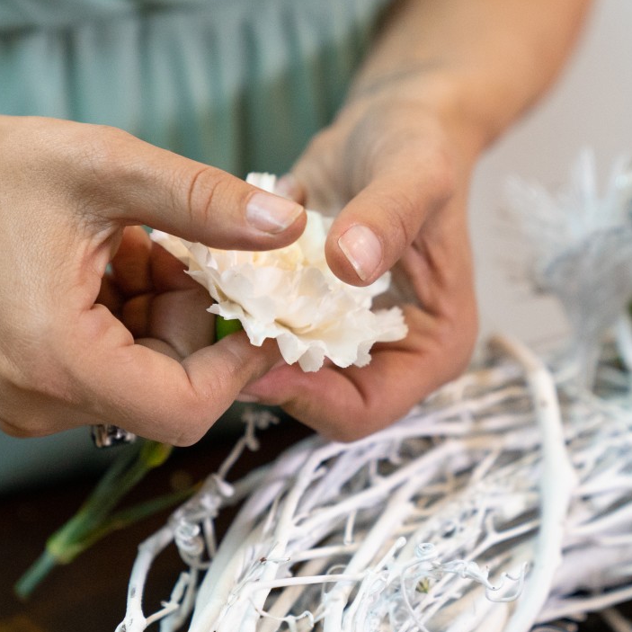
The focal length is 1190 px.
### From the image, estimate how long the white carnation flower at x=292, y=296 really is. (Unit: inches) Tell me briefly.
Best guess, 2.9 in.

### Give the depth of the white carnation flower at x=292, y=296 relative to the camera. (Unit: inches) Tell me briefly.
I'd estimate 13.0 in.

